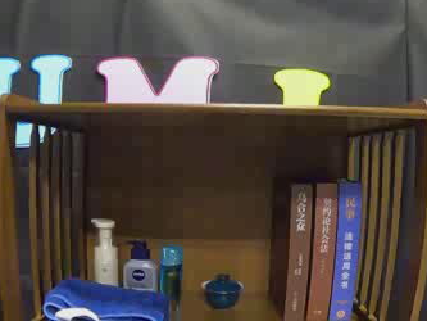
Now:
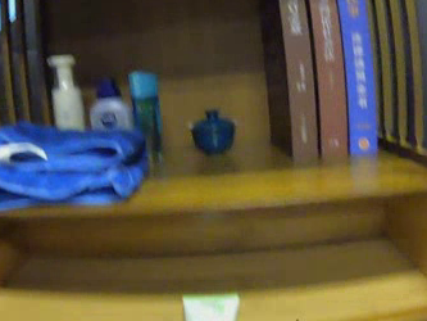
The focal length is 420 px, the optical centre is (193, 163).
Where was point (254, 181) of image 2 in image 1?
out of view
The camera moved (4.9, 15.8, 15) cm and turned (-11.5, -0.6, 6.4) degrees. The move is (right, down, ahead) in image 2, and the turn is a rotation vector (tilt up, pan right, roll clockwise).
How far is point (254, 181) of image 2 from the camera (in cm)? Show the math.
In image 1: out of view, so can't triangulate
Depth by eye ≈ 44.5 cm
